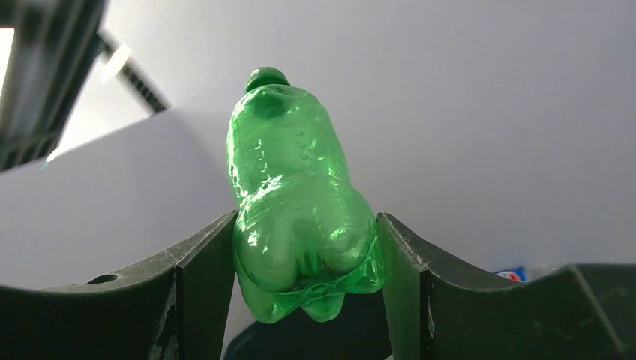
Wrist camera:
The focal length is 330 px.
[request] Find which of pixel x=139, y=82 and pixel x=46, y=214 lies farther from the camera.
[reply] pixel x=139, y=82
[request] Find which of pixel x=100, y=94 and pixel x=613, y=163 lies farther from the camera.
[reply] pixel x=100, y=94
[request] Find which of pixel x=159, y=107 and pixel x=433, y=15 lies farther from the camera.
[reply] pixel x=159, y=107
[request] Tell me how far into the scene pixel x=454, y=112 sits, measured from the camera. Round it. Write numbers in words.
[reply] sixty-four centimetres
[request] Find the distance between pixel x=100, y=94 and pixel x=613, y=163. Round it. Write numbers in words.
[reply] one hundred sixty-one centimetres
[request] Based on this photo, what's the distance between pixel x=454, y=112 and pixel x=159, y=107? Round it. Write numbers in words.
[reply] ninety-seven centimetres
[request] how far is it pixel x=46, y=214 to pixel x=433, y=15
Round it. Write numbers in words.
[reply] ninety-six centimetres
